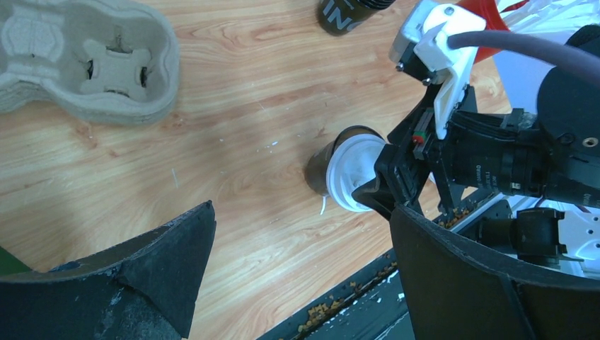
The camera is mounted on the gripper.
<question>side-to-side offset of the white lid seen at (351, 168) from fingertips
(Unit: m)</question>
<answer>Right by 0.050 m</answer>
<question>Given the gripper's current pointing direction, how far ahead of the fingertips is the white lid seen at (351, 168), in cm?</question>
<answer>13.1 cm</answer>
